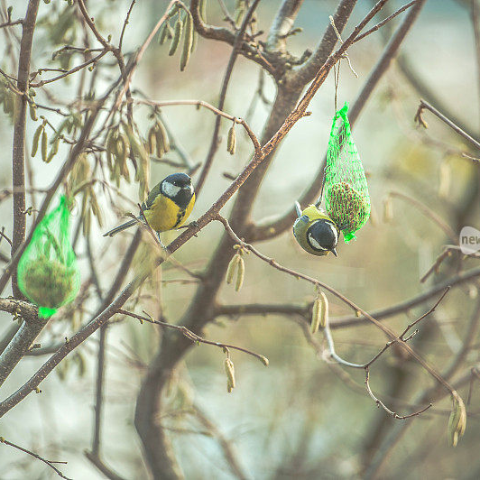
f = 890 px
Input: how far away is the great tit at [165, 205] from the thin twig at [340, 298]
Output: 235 mm
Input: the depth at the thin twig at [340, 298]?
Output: 1065 mm
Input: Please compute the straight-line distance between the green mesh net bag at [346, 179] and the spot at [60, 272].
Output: 368 mm
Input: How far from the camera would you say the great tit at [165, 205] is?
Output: 1042 mm
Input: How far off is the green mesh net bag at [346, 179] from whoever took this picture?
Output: 1093 mm
